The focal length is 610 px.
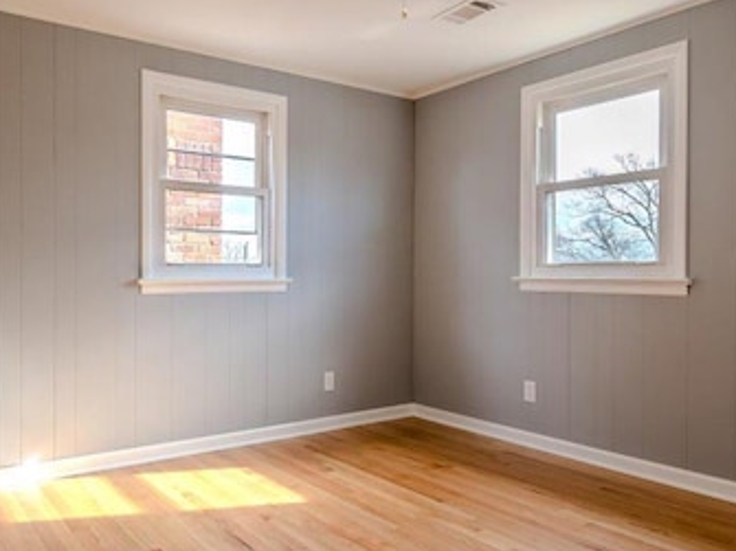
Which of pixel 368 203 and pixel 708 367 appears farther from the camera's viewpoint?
pixel 368 203

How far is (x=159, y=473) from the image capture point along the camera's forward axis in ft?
10.7

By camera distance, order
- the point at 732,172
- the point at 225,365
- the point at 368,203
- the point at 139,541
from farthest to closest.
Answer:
the point at 368,203 → the point at 225,365 → the point at 732,172 → the point at 139,541

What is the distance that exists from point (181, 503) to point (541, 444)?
7.38 ft

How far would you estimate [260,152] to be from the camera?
4.05 meters

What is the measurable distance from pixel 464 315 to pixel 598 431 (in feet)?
3.86

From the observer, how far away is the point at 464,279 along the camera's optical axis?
4447mm

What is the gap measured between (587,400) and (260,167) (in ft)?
8.15

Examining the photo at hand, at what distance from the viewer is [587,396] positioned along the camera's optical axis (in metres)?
3.72

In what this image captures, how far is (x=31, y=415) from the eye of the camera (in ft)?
10.1

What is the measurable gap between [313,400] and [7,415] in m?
1.95

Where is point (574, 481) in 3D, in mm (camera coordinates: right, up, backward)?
(1067, -1089, -3336)

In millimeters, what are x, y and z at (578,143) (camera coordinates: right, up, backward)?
(1239, 786, -3846)

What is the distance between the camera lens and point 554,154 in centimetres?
398

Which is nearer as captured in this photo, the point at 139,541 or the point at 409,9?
the point at 139,541

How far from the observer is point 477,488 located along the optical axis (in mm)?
3166

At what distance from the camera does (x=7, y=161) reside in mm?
3011

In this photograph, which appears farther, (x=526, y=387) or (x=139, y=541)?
(x=526, y=387)

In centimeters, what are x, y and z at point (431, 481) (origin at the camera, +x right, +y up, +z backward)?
(32, -109, -325)

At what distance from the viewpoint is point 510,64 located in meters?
4.13

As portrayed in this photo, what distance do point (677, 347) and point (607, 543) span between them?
1235 mm

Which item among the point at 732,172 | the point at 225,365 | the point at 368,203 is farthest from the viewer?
the point at 368,203

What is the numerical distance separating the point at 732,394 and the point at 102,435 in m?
3.27
